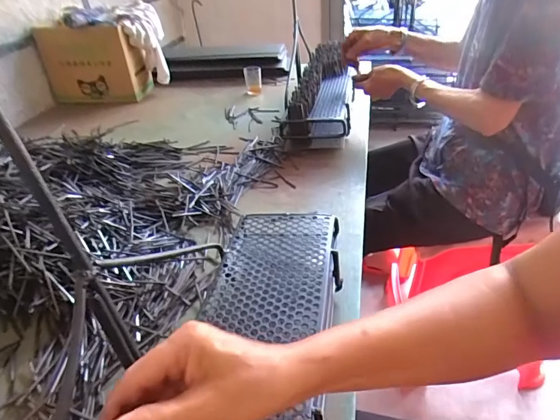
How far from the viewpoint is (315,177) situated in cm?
87.8

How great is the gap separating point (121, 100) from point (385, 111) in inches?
60.74

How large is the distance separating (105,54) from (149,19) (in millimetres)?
190

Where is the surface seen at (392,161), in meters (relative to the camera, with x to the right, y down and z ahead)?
(0.304, -0.132, 1.102)

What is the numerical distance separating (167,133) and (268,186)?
537mm

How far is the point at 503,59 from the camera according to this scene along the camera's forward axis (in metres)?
0.674

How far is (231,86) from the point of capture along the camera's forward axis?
1.424m

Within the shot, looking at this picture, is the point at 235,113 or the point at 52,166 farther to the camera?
the point at 235,113

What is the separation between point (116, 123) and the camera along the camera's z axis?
126.5 cm

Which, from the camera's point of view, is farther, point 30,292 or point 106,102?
point 106,102

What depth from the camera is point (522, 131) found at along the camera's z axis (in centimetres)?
74.2

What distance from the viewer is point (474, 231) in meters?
0.852

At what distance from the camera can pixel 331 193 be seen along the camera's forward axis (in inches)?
32.35

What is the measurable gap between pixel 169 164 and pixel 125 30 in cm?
62.3

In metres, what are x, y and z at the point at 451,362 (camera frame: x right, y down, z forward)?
(0.134, 0.119, 0.316)

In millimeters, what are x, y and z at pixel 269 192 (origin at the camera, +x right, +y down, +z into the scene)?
(-21, -37, 841)

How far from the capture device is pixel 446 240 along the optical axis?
34.52 inches

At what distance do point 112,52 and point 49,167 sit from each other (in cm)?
76.1

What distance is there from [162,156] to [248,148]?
0.215 meters

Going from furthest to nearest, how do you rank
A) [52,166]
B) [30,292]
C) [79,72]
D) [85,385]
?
1. [79,72]
2. [52,166]
3. [30,292]
4. [85,385]

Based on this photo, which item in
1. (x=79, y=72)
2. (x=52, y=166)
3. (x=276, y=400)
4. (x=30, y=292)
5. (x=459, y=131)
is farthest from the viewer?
(x=79, y=72)

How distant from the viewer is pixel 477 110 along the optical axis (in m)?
0.737

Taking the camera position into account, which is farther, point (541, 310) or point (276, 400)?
point (541, 310)
